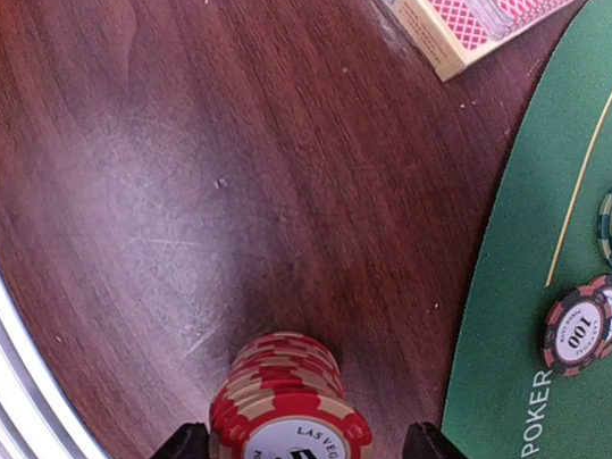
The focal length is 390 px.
Operator: does the spot at (x=286, y=376) sit closer to the lens than the spot at (x=372, y=432) does
Robot: yes
